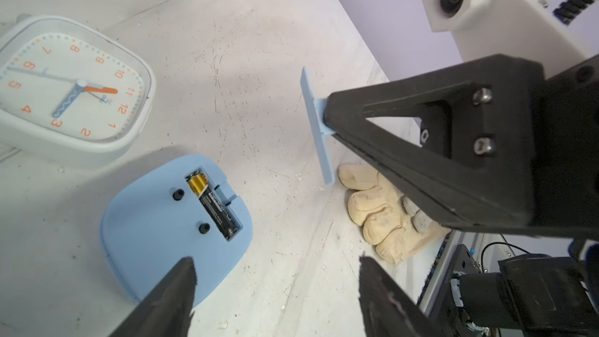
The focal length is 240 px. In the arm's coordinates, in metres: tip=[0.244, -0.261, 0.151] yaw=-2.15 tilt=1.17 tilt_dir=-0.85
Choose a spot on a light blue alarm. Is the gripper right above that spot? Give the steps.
Light blue alarm: pixel (150, 228)
Spot straight below the gripper: (188, 295)
Offset right in the image: about -0.043 m
Offset up in the image: about 0.031 m
Image right, in the arm's axes = (cos(yaw), sin(yaw)) = (cos(-2.15), sin(-2.15)) = (-0.547, -0.837)
Image up, in the arm's axes = (-sin(yaw), cos(yaw)) = (0.837, -0.547)
Move = offset right * image right + offset up * image up = -0.043 * (-0.547, -0.837) + 0.031 * (0.837, -0.547) = (0.049, 0.019) m
New position = tip + move = (0.244, -0.261) + (0.049, 0.019) = (0.293, -0.242) m
Distance to move = sqrt(0.049^2 + 0.019^2) = 0.053 m
Lined up (within 0.02 m)? 0.053 >= 0.02, so no
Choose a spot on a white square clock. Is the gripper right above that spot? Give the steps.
White square clock: pixel (62, 87)
Spot straight below the gripper: (188, 295)
Offset right in the image: about -0.124 m
Offset up in the image: about 0.109 m
Image right, in the arm's axes = (cos(yaw), sin(yaw)) = (cos(-2.15), sin(-2.15)) = (-0.547, -0.837)
Image up, in the arm's axes = (-sin(yaw), cos(yaw)) = (0.837, -0.547)
Move = offset right * image right + offset up * image up = -0.124 * (-0.547, -0.837) + 0.109 * (0.837, -0.547) = (0.159, 0.044) m
New position = tip + move = (0.244, -0.261) + (0.159, 0.044) = (0.403, -0.217) m
Distance to move = sqrt(0.159^2 + 0.044^2) = 0.165 m
Lined up (within 0.02 m)? 0.165 >= 0.02, so no
